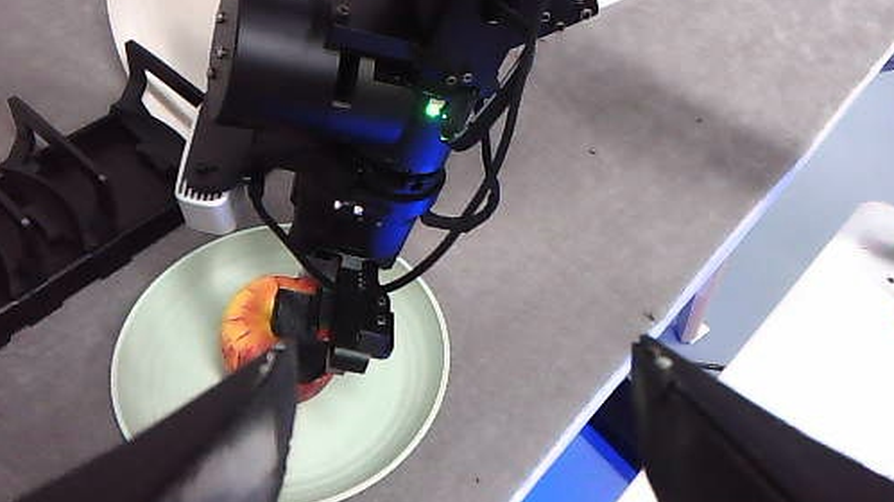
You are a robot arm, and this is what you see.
How far off are the gripper fingertips from the plate near (380,418)? Give it in centimetres. Digits only.
Answer: 38.5
